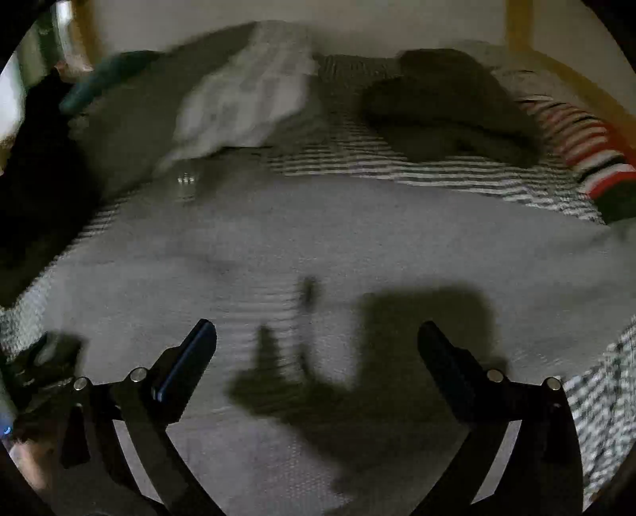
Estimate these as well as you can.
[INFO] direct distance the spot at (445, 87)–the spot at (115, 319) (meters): 0.482
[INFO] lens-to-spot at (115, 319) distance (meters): 0.144
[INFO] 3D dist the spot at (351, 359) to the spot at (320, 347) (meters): 0.019
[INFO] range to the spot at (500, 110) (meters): 0.223
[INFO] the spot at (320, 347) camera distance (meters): 0.136
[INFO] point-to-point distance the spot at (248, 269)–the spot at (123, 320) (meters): 0.116
